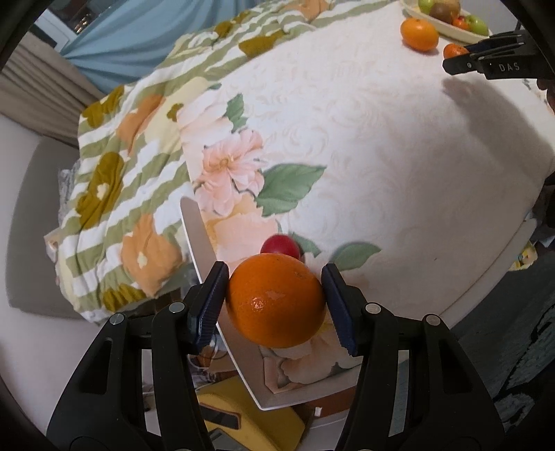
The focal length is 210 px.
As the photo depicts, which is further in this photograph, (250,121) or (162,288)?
(162,288)

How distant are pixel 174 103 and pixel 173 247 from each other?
18.10 inches

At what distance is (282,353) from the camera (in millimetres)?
146

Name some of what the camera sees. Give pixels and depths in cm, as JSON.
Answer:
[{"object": "tabletop", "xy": [381, 146], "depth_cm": 17.3}]

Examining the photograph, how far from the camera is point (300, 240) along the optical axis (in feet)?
0.57

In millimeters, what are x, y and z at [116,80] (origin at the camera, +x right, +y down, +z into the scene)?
(-1083, -895, 929)

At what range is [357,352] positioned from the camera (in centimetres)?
6.0

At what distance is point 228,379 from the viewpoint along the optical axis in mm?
698

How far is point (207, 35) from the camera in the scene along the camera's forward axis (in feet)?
2.44

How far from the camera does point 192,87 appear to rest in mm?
574

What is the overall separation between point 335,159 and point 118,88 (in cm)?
102.2

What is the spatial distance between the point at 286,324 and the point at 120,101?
1015 mm

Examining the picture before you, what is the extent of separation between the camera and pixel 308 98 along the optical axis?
21.6cm

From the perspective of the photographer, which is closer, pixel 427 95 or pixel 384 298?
pixel 384 298

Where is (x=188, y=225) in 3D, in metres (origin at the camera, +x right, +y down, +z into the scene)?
(-0.076, 0.011, 0.175)

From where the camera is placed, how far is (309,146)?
0.648 feet

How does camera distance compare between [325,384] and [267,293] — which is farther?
[325,384]

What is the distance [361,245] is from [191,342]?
5.42 inches
